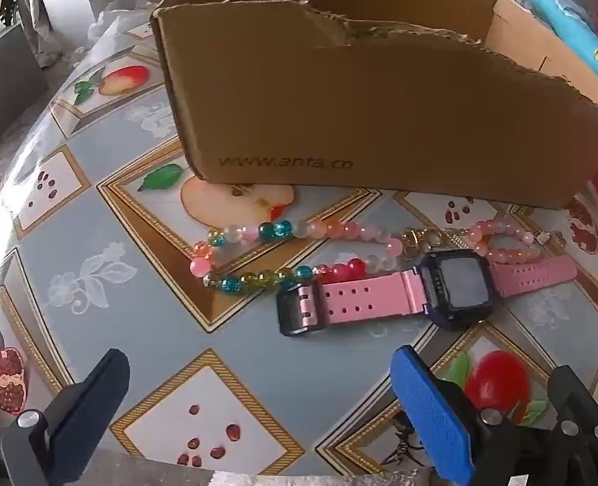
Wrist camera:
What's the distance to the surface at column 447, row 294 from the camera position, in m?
0.155 m.

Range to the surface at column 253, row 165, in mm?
182 mm.

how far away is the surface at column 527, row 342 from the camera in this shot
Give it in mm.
159 mm.

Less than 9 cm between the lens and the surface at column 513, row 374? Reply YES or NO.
NO.

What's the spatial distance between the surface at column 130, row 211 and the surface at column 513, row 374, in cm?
25.4 cm.

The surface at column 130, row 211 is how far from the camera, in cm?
18.2 cm.

